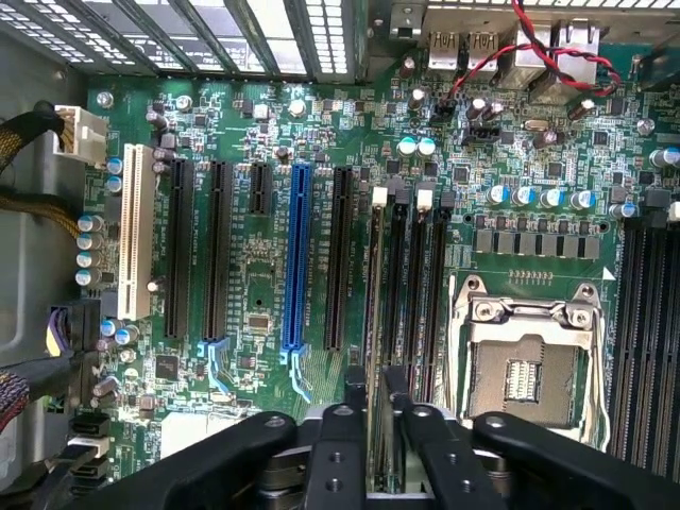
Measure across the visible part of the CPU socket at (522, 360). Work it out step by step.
Actual span ≈ 7.4 cm
Opposite edges: (449, 356), (603, 366)
Span in pixels = sqrt((603 - 449)^2 + (366 - 356)^2) = 154 px
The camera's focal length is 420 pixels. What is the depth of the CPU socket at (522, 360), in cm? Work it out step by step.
Distance = focal length * actual span / span in pixels = 420 * 7.4 / 154 = 20.2 cm
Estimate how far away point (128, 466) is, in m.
0.221
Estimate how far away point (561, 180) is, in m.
0.204
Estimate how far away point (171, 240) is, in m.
0.208
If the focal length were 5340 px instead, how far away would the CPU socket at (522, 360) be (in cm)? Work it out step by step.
Distance = focal length * actual span / span in pixels = 5340 * 7.4 / 154 = 256.6 cm
